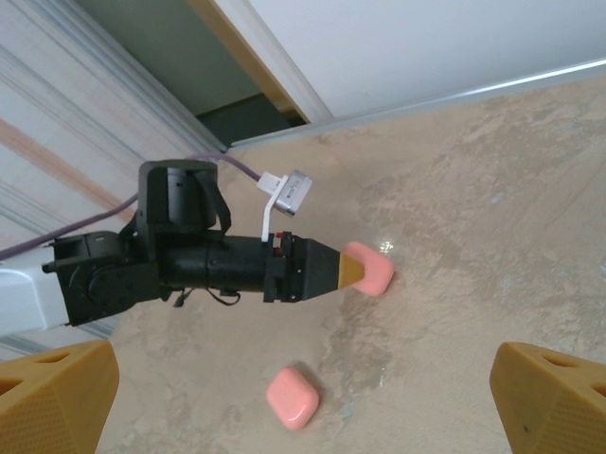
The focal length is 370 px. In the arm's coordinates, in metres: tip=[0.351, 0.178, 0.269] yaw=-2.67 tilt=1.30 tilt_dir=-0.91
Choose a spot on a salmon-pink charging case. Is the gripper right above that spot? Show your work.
Salmon-pink charging case: at (380, 270)
Going straight down, the gripper lands: below the image
Gap right in the image ≈ -0.061 m
Gap up in the image ≈ 0.198 m
Image right, in the arm's axes = (cos(yaw), sin(yaw)) = (cos(-2.67), sin(-2.67)) = (-0.891, -0.454)
Image up, in the arm's axes = (-sin(yaw), cos(yaw)) = (0.454, -0.891)
Move = gap right × image right + gap up × image up = -0.061 × (-0.891, -0.454) + 0.198 × (0.454, -0.891) = (0.144, -0.149) m
Target = tip + move = (0.351, 0.178) + (0.144, -0.149) = (0.495, 0.029) m
Distance to move = √(0.144² + (-0.149)²) = 0.207 m
Lined up (within 0.02 m)? 0.207 ≥ 0.02, so no
